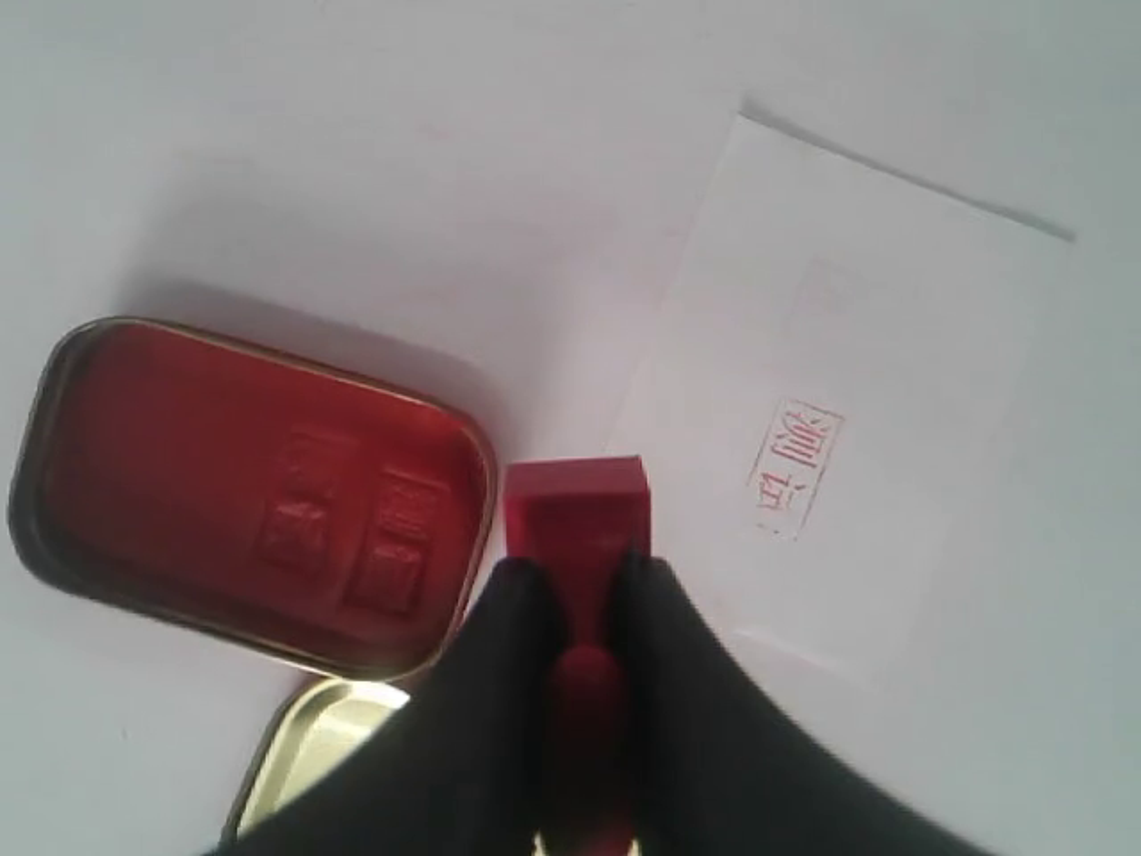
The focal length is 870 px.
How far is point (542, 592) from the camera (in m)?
0.106
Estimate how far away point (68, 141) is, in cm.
27.5
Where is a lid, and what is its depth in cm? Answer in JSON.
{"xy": [330, 739], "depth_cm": 26.7}
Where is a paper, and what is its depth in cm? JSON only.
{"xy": [892, 357], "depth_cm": 25.9}
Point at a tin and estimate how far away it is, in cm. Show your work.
Position in the image: (252, 484)
Edge pixels: (212, 634), (292, 357)
Size in the image = √((292 − 212)² + (634 − 357)²) = 288 px
Real size ≈ 8.3 cm
Distance = focal length × real size / size in the image = 870 × 8.3 / 288 = 25.1 cm
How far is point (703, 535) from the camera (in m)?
0.263
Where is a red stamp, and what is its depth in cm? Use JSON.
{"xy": [574, 514], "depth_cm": 11.4}
